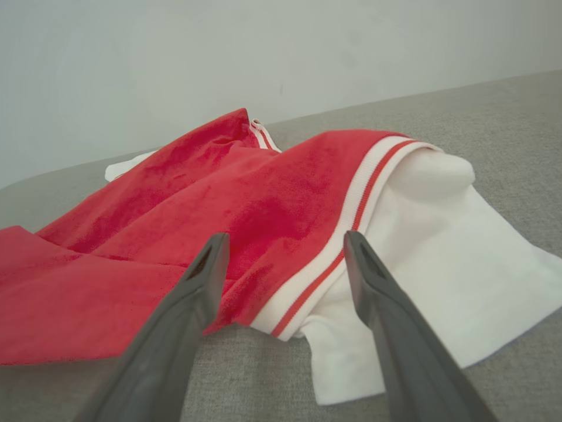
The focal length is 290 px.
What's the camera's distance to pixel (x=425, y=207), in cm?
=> 15.0 cm
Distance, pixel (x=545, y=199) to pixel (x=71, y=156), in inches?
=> 32.6 in
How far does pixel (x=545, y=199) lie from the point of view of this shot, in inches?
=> 6.2 in
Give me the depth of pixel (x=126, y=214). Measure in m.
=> 0.247 m
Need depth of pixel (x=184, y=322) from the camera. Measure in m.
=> 0.073 m
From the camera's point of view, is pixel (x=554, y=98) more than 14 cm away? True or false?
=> true
